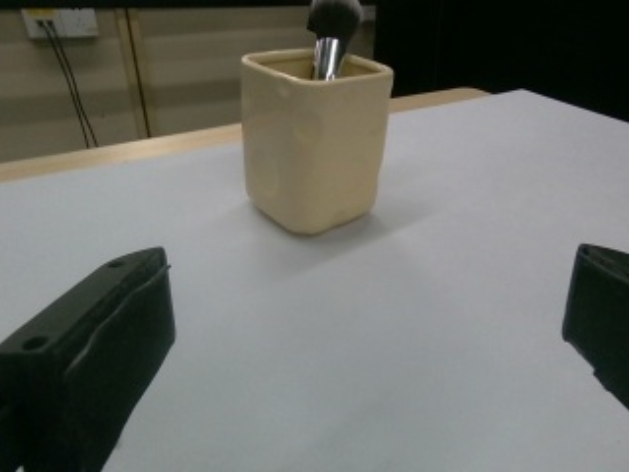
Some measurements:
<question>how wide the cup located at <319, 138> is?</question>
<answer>Something like 95 millimeters.</answer>
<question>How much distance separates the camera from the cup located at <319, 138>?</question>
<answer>I'd estimate 255 millimeters.</answer>
